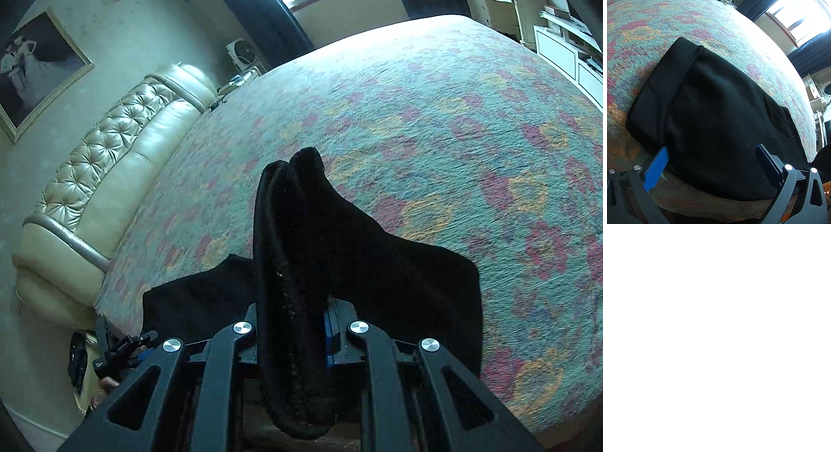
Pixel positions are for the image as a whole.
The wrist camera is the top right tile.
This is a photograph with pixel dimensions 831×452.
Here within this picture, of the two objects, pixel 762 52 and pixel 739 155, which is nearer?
pixel 739 155

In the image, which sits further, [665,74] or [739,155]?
[739,155]

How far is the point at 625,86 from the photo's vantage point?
8.8 centimetres

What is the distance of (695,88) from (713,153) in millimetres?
78

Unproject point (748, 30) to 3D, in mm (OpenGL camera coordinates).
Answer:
(203, 533, -520)

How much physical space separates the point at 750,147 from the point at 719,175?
59 mm

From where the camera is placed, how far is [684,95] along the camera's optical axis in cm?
11.4

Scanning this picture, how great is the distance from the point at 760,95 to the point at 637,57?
219 millimetres

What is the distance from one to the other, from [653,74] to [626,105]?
0.159 ft

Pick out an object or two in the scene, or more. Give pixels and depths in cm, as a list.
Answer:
- flat pants (717, 117): 12.3 cm

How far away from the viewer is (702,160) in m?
0.105

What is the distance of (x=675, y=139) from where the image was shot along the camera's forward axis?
3.84 inches

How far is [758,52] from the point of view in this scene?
0.370 metres

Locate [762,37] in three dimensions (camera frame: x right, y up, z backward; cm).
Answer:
(35.8, 60.6, -65.4)

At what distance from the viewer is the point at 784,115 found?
22.7 centimetres

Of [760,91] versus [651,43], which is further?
[760,91]

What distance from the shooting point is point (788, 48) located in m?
2.195

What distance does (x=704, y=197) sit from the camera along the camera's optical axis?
100mm
